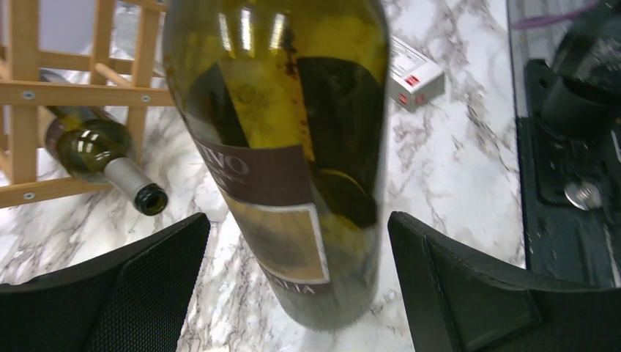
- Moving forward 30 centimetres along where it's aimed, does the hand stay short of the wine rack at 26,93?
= no
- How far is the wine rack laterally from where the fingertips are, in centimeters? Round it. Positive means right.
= -24
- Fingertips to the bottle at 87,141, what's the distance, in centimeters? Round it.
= 28
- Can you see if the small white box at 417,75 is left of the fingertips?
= no
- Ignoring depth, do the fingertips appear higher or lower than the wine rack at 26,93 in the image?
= lower
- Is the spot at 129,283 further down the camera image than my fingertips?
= yes
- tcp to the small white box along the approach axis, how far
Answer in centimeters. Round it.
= 25
